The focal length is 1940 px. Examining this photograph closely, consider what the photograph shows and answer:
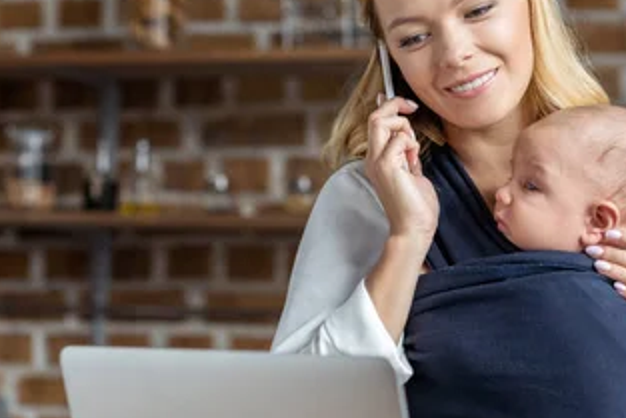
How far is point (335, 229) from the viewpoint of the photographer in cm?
181

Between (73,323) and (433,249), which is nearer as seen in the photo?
(433,249)

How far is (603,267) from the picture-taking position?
64.4 inches

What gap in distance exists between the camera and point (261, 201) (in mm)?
3704

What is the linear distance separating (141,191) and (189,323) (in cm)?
28

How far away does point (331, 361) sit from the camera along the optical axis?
1.23 m

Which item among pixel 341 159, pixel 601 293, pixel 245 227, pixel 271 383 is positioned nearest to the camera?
pixel 271 383

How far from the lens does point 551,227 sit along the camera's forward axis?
66.7 inches

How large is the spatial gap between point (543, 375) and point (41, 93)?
243 centimetres

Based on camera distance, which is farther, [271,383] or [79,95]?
[79,95]

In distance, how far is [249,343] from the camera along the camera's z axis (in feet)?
12.1

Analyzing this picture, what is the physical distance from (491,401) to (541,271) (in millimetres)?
117

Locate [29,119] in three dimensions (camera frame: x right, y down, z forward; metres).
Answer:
(-0.57, -0.18, 3.88)

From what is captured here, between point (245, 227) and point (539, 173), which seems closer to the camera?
point (539, 173)

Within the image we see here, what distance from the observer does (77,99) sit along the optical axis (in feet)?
12.6

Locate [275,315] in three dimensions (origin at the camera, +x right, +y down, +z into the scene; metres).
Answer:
(-0.07, 0.20, 3.67)

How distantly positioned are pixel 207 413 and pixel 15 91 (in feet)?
8.81

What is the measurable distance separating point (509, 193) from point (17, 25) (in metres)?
2.36

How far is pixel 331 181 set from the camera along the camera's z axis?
72.4 inches

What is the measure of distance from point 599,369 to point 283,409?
41cm

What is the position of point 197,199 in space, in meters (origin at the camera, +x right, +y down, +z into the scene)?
(-0.22, -0.02, 3.76)

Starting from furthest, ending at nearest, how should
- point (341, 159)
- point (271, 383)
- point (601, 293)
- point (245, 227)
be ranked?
point (245, 227), point (341, 159), point (601, 293), point (271, 383)

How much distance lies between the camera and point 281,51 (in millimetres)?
3475
